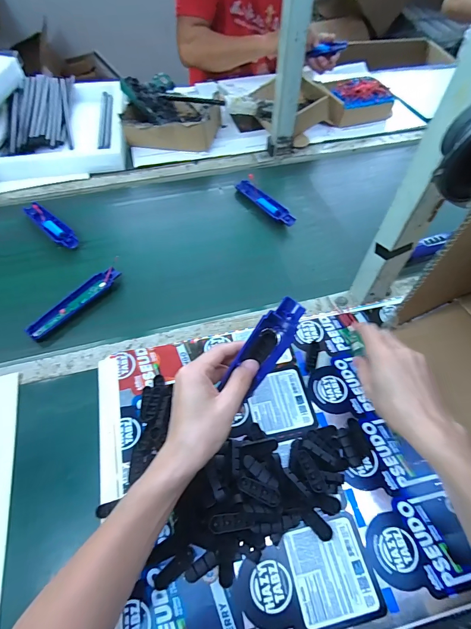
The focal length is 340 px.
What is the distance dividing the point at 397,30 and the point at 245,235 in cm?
226.9

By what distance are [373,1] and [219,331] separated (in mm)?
2249

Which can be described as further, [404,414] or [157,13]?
[157,13]

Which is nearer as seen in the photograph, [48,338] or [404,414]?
[404,414]

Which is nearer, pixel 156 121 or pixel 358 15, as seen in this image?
pixel 156 121

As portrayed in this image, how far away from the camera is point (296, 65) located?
26.00 inches

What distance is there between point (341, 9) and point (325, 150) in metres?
1.648

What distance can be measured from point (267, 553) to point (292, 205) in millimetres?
626

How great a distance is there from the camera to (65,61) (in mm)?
1824

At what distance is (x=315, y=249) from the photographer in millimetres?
658

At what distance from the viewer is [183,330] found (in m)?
0.543

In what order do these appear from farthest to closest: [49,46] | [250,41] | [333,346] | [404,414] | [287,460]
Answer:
[49,46] > [250,41] > [333,346] > [287,460] > [404,414]

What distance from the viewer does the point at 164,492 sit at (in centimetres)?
29.4

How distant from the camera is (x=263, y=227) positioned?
69.9 centimetres

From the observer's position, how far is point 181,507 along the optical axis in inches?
14.93

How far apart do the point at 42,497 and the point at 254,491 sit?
25.7cm

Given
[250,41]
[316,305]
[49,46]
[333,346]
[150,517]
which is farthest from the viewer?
[49,46]

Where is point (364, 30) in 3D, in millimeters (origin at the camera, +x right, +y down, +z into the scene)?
(732, -1614, 1921)

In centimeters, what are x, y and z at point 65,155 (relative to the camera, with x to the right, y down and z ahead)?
(-39.3, -36.7, 78.2)

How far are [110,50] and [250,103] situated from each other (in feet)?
5.346

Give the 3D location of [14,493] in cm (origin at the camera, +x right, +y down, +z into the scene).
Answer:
(-26.8, 21.7, 41.0)

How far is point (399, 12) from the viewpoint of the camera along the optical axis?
75.49 inches

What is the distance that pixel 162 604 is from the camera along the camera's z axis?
0.344 m
